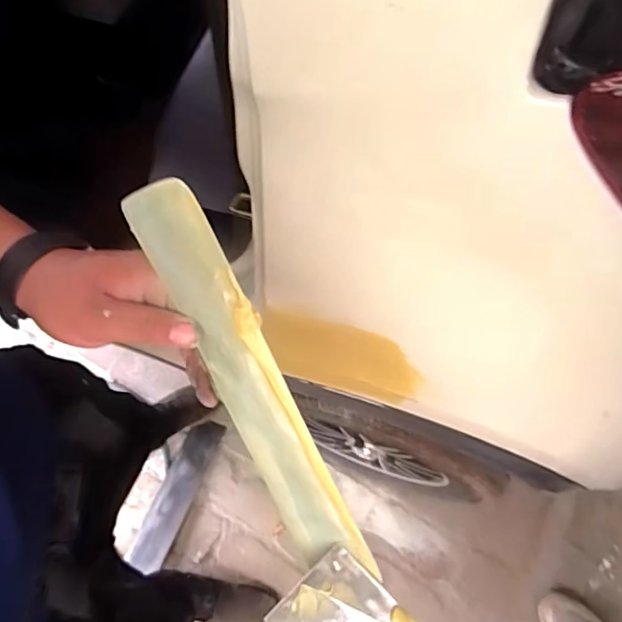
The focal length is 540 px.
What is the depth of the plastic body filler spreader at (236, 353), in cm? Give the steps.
Edges: (173, 177), (379, 580)
Physical size ≈ 30.2 cm
Apparent size = sqrt((379 - 173)^2 + (580 - 177)^2) = 453 px
Distance = focal length * physical size / apparent size = 540 * 30.2 / 453 = 36.0 cm
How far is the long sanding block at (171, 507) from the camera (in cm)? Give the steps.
Edges: (209, 421), (141, 572)
Physical size ≈ 42.5 cm
Apparent size = sqrt((209 - 141)^2 + (572 - 421)^2) = 166 px
Distance = focal length * physical size / apparent size = 540 * 42.5 / 166 = 138.3 cm
